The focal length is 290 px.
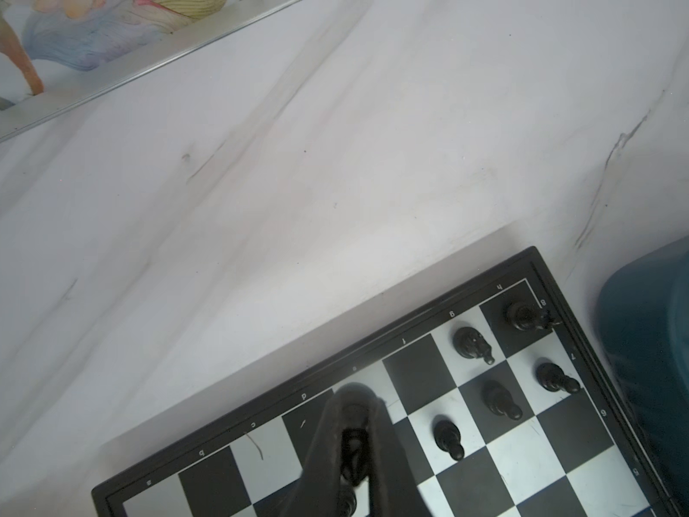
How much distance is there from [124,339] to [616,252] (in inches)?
14.31

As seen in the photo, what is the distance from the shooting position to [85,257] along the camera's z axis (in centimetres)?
22.7

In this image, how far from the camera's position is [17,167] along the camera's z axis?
238mm

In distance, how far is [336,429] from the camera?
0.08 meters

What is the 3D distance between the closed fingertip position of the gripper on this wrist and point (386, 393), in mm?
96

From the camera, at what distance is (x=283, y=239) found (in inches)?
8.63

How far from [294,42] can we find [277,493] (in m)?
0.30

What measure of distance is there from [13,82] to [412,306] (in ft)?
1.23

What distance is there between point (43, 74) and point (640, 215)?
19.54 inches

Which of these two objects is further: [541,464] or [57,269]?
[57,269]

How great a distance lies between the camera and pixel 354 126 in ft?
0.74

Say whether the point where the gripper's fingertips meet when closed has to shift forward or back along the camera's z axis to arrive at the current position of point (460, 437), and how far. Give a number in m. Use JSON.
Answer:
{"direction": "forward", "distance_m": 0.079}

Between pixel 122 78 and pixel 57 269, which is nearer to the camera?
pixel 57 269

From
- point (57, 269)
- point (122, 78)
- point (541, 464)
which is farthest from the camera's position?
point (122, 78)

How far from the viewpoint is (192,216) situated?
22.6cm

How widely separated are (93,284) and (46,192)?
81 millimetres

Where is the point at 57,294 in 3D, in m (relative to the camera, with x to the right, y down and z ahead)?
(-0.213, 0.025, 0.225)

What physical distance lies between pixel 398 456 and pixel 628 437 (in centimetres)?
19.9

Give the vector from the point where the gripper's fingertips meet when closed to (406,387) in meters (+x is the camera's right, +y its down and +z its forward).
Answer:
(0.036, 0.027, 0.088)

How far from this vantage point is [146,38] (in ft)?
0.86

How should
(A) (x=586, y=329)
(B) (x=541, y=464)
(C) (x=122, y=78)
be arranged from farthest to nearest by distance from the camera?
(C) (x=122, y=78)
(A) (x=586, y=329)
(B) (x=541, y=464)

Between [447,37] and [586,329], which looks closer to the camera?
[586,329]

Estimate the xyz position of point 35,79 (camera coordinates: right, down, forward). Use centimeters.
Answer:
(-26.6, -14.4, 25.7)

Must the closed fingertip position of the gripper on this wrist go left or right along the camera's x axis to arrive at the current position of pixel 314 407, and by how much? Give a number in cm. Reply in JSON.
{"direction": "left", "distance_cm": 2.2}

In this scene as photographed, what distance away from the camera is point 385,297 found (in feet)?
0.69

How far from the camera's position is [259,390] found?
8.20 inches

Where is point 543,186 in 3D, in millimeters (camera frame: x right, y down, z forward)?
(151, -51, 212)
